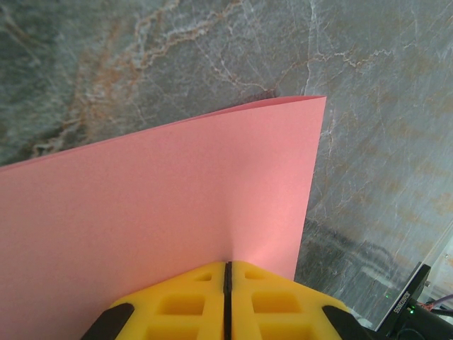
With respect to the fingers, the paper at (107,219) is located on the left.
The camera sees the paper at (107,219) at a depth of 5.7 cm.
